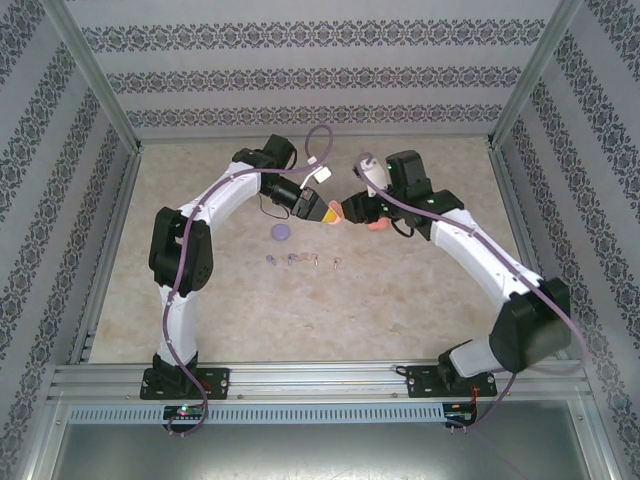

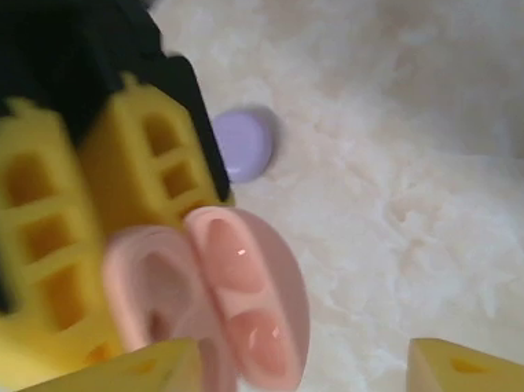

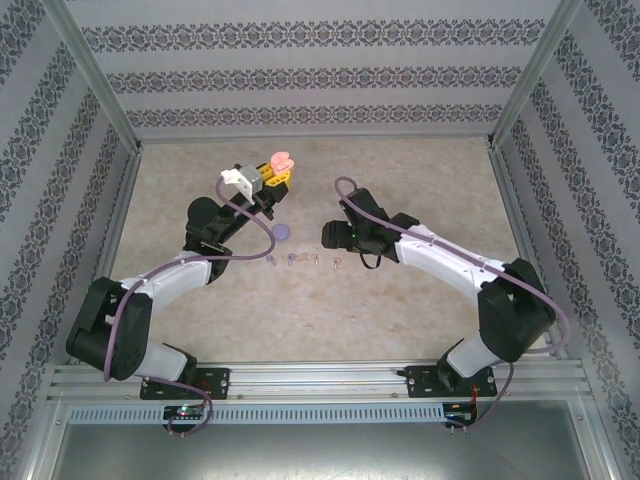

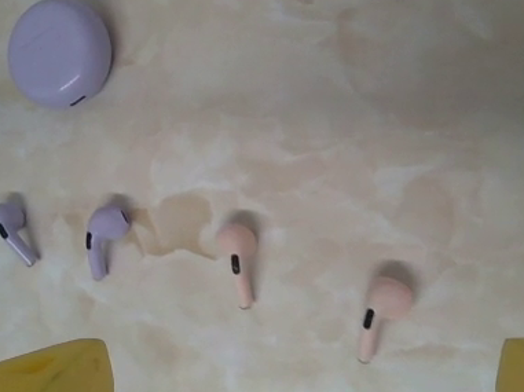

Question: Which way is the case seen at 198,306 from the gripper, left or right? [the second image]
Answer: left

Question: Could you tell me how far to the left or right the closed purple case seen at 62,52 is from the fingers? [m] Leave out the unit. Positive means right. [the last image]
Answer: -0.102

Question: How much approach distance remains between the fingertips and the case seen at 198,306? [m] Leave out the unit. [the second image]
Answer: 0.024

